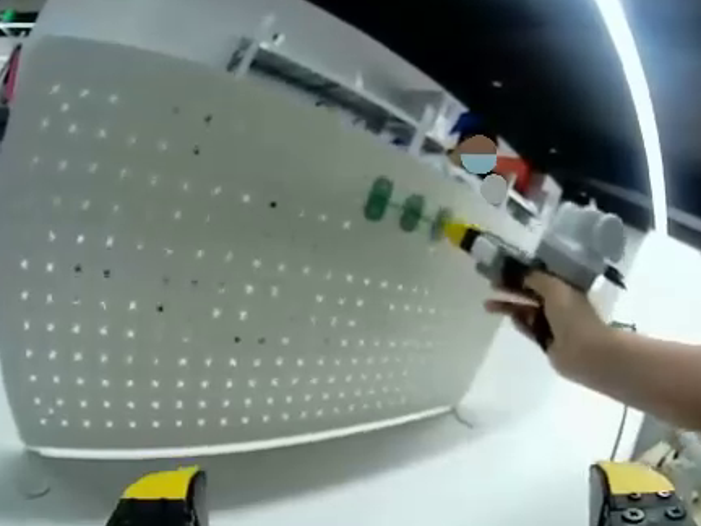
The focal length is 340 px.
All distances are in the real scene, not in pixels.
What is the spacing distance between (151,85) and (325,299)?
25.9 centimetres

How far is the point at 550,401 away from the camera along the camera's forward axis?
78.7 centimetres

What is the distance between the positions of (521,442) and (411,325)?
14.96 inches

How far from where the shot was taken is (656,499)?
50 millimetres

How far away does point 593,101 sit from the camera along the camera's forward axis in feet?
8.178

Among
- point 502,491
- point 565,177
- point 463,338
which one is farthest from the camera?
point 565,177

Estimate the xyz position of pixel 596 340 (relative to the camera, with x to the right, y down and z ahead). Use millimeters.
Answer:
(198, 57, 223)

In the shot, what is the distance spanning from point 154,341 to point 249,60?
2.078m

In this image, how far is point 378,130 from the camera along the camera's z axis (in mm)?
3147

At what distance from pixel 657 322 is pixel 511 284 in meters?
5.048

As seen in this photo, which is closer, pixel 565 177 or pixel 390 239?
pixel 390 239

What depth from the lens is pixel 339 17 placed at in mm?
2538

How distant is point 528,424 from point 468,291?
40.1 cm

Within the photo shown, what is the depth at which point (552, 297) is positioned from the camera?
26.2 centimetres

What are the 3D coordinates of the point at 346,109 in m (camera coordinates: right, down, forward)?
(-0.069, -1.371, 2.874)

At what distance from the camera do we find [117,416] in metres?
0.256

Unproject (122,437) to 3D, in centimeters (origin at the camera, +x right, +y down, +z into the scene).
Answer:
(-24.2, 16.4, 26.3)

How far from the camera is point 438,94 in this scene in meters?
2.804

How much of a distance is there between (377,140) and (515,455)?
56.0cm

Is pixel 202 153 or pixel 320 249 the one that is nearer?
pixel 202 153

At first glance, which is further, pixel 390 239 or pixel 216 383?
pixel 390 239

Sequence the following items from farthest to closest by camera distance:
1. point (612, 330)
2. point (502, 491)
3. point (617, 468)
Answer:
point (502, 491) > point (612, 330) > point (617, 468)

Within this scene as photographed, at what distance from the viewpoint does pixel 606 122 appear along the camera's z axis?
8.741ft
